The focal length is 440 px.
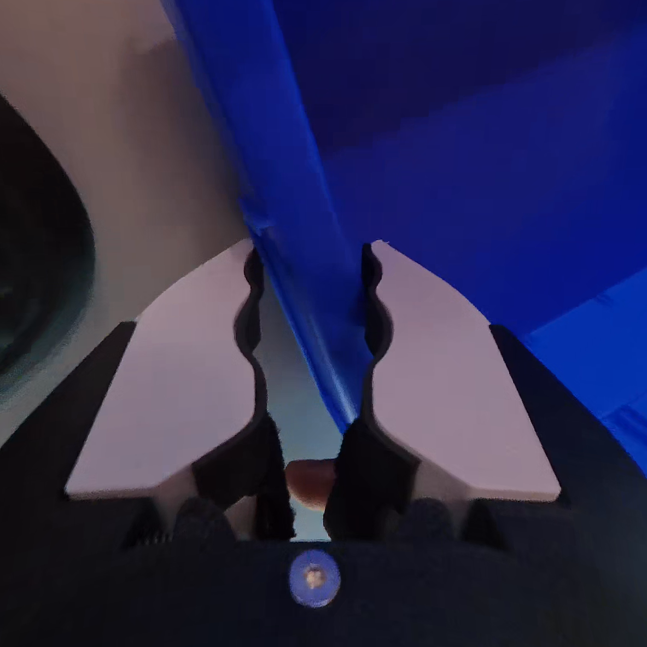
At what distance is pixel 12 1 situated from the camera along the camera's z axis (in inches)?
3.69

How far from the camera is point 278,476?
7.68 inches

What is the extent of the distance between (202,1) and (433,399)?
8.0cm

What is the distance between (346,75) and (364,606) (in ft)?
0.44

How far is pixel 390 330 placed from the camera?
0.308 ft

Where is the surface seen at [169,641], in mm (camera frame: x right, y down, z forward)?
(-16, 32, 49)

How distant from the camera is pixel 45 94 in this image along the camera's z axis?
4.14 inches

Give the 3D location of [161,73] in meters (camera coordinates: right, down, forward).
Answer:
(-0.045, -0.069, 0.112)

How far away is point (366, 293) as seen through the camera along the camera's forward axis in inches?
4.79

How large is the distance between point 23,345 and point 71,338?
21 mm

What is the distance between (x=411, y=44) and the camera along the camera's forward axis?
133 millimetres

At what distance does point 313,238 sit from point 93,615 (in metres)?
0.08

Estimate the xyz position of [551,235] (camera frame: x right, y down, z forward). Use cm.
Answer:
(10.4, -4.2, 20.0)

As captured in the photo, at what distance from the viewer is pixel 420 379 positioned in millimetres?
83

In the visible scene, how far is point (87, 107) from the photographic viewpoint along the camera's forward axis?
0.11 metres

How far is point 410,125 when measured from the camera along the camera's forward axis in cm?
14.7
